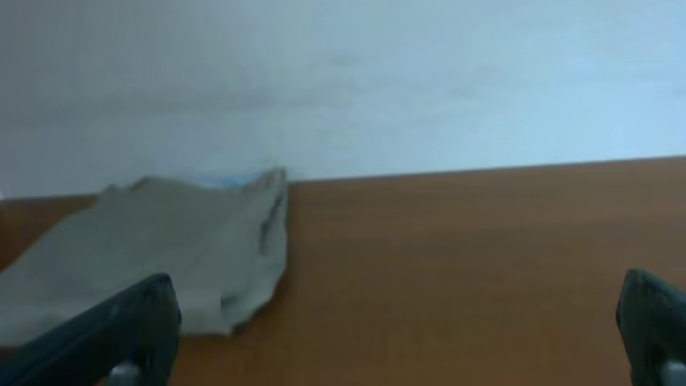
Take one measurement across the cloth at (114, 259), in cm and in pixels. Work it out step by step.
Physical size: about 25.7 cm
Edges: (11, 266), (286, 249)
Size in pixels = sqrt((286 - 11)^2 + (266 - 249)^2) = 276 px
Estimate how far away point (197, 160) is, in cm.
64.6
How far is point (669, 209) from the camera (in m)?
0.530
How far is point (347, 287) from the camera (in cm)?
44.1
